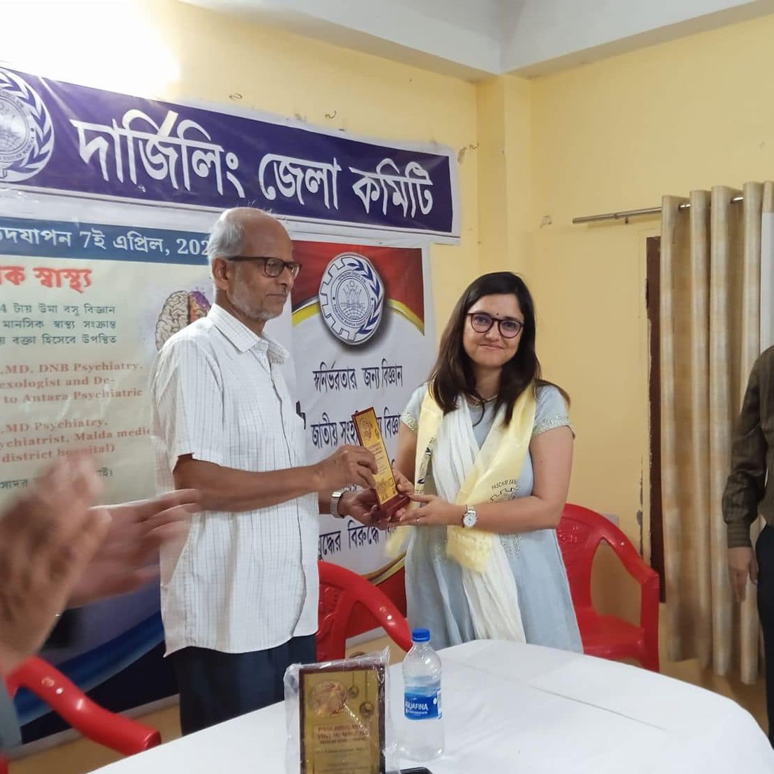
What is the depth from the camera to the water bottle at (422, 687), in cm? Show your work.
Opposite edges: (423, 628), (422, 762)
Physical size across the line of sight ≈ 22.6 cm
Apparent size = √((423 - 422)² + (762 - 628)²) = 134 px
Focal length ≈ 800 px
Distance = focal length · physical size / apparent size = 800 · 22.6 / 134 = 134.9 cm
